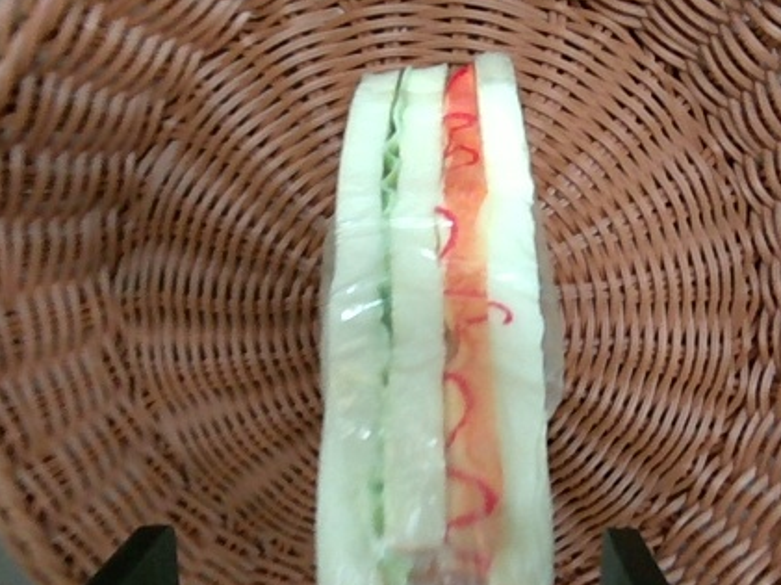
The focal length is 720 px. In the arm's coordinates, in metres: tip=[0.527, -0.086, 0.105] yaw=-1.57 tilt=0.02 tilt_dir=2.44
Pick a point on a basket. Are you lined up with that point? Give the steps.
Basket: at (737, 155)
Where the gripper would land: (395, 539)
Offset right in the image ~ 0.106 m
Offset up in the image ~ 0.087 m
Image right, in the arm's axes = (cos(yaw), sin(yaw)) = (cos(-1.57), sin(-1.57)) = (0.001, -1.000)
Image up, in the arm's axes = (-sin(yaw), cos(yaw)) = (1.000, 0.001)
Move = offset right * image right + offset up * image up = 0.106 * (0.001, -1.000) + 0.087 * (1.000, 0.001) = (0.087, -0.106) m
Goal = tip + move = (0.527, -0.086) + (0.087, -0.106) = (0.614, -0.192) m
Distance to move = sqrt(0.087**2 + (-0.106)**2) = 0.137 m
Lined up (within 0.02 m)? 0.137 >= 0.02, so no
